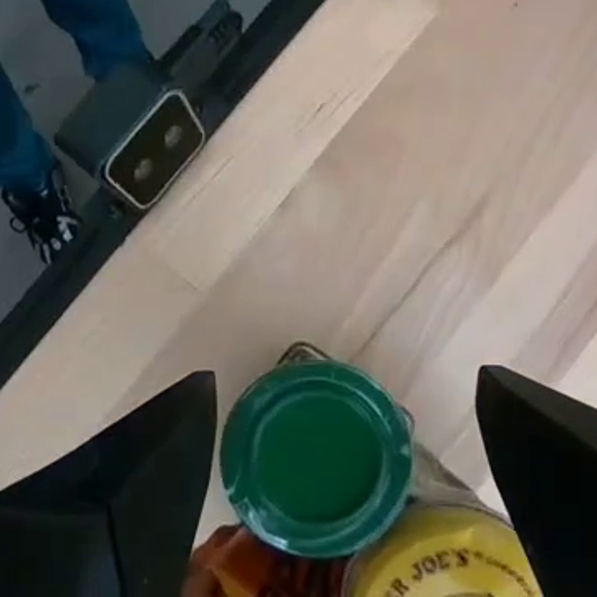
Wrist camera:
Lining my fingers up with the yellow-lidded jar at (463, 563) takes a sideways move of 2.6 centimeters right.
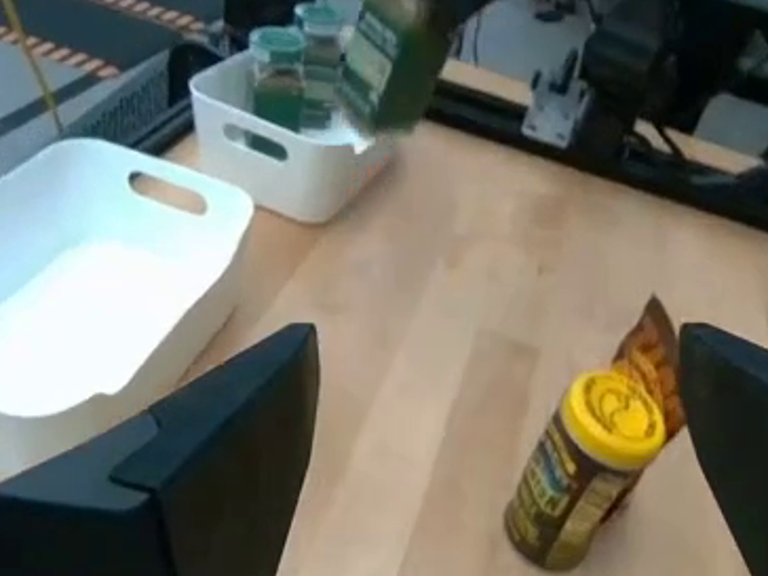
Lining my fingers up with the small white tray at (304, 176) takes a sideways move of 10.8 centimeters left.
